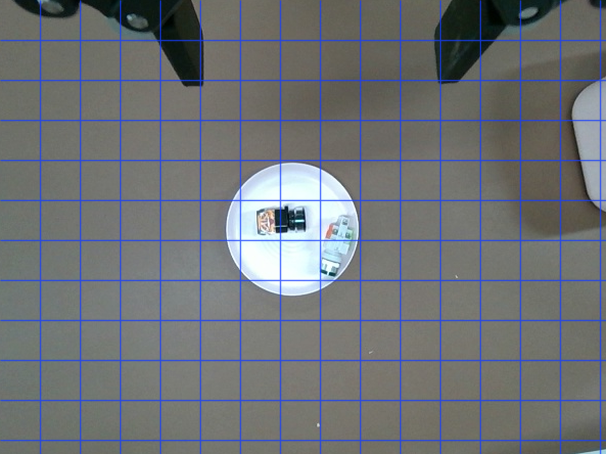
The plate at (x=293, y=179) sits 56.2 centimetres from the camera.
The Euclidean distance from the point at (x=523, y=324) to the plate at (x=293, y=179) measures 40.1 centimetres.
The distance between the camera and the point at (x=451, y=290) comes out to 58.1 centimetres.
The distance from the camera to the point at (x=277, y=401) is 56.1 centimetres.
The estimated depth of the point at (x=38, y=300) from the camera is 53.7 centimetres.
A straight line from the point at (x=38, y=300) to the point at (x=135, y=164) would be 23.1 centimetres long.
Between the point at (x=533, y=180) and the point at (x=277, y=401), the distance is 49.6 centimetres.
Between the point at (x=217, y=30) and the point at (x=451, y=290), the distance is 50.6 centimetres.
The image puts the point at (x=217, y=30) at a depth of 55.7 centimetres.
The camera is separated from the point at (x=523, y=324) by 58.9 centimetres.
